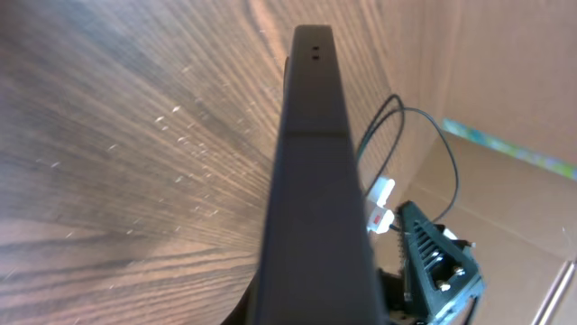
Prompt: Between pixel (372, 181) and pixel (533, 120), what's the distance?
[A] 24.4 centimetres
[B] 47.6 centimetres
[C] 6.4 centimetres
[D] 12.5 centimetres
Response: [B] 47.6 centimetres

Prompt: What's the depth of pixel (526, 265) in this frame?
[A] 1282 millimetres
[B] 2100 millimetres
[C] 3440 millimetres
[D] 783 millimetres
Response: [D] 783 millimetres

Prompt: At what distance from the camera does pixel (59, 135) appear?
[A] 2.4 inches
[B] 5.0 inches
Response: [B] 5.0 inches

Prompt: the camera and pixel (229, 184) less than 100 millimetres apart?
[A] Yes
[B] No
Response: [B] No

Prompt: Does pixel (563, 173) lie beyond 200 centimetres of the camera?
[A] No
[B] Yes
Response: [A] No

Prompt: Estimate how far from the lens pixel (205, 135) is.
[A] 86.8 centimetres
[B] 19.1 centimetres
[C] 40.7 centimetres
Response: [B] 19.1 centimetres

